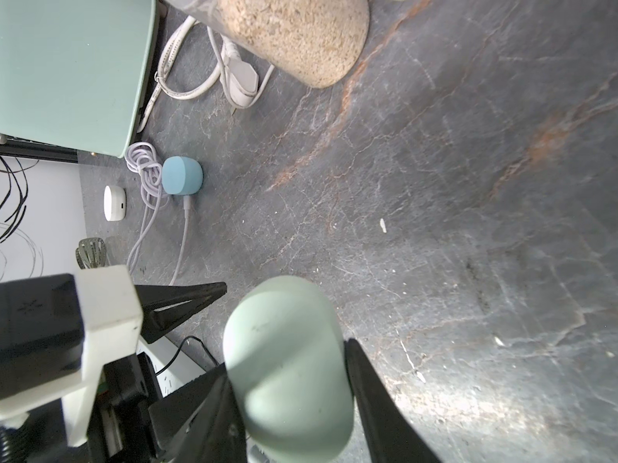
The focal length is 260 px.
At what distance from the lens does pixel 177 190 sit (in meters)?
0.329

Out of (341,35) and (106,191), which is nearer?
(341,35)

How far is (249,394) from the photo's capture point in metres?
0.080

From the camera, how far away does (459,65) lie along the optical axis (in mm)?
177

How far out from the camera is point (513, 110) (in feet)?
0.519

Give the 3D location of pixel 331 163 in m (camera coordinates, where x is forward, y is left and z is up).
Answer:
(0.230, -0.020, 0.057)

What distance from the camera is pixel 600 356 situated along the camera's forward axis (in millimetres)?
127

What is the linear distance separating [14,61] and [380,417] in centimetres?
48.1

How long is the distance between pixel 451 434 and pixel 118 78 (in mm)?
503

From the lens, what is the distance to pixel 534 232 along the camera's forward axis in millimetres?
147

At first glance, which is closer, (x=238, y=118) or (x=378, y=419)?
(x=378, y=419)

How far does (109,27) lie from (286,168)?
0.956 ft

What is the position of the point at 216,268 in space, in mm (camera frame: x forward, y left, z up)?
(311, 112, -42)

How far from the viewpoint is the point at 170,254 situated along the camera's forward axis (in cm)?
38.2

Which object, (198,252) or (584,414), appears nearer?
(584,414)

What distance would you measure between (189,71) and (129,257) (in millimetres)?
318

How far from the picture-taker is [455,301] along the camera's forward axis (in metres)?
0.164

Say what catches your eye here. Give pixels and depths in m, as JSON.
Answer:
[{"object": "headset case", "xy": [288, 372], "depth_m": 0.080}, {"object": "toaster", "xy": [56, 72], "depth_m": 0.315}]
